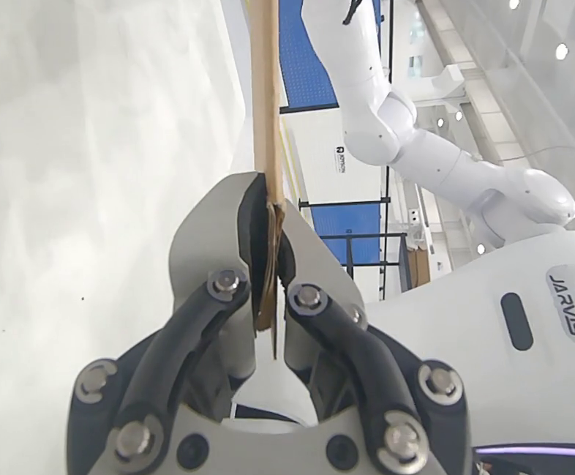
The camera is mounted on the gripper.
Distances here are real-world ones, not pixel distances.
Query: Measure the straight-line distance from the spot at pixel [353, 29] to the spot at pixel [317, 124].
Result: ~338.7 cm
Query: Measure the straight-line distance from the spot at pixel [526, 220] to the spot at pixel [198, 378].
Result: ~62.7 cm
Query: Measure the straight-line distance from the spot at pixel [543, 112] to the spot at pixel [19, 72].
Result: ~570.2 cm
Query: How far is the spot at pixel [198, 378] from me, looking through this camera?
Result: ~8.0 cm
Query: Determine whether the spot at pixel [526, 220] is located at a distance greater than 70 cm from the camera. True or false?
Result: False
